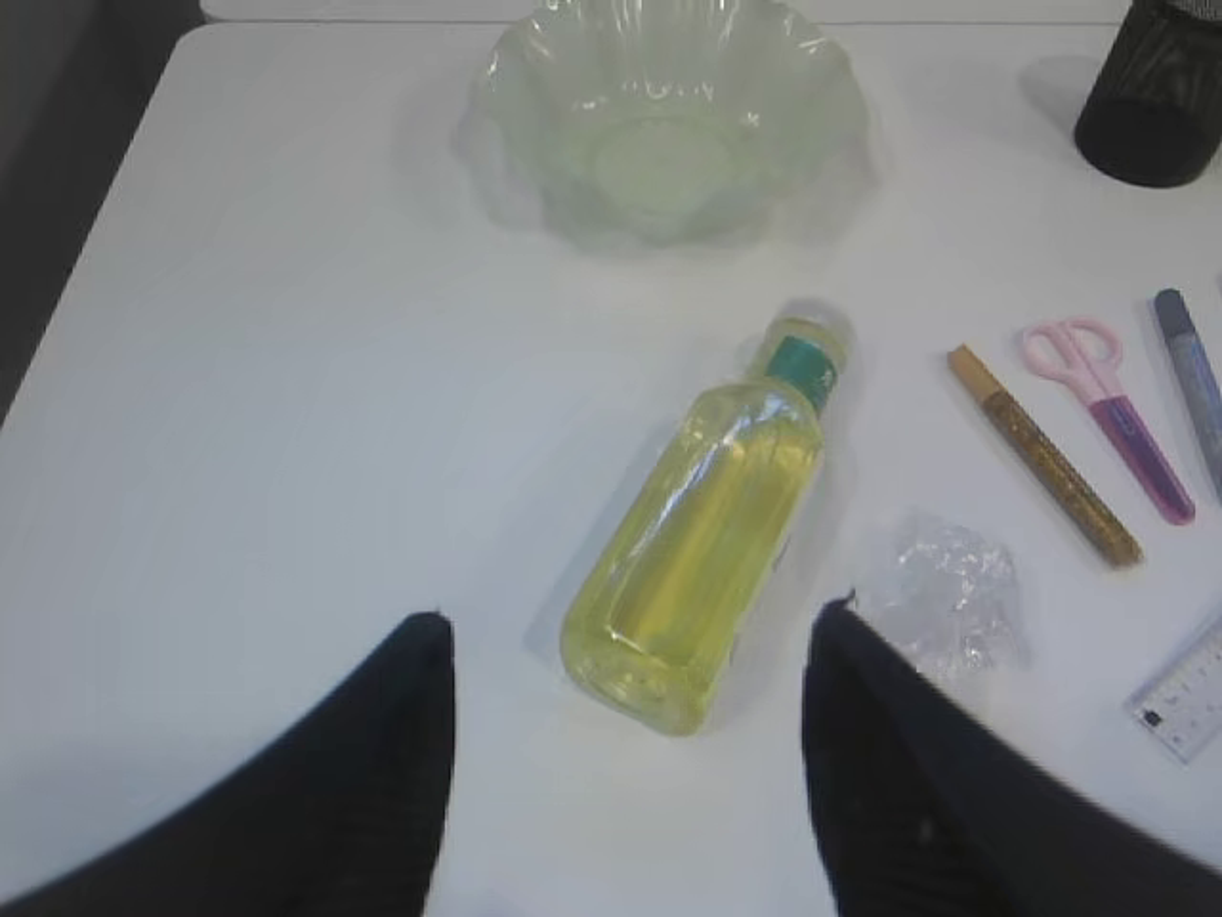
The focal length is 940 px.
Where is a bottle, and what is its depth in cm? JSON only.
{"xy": [659, 610], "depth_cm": 34.0}
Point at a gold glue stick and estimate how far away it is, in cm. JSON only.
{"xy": [1058, 476], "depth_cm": 42.8}
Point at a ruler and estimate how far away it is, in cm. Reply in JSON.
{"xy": [1177, 705], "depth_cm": 37.6}
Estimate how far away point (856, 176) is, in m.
0.57
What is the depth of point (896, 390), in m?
0.47
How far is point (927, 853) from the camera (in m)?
0.08
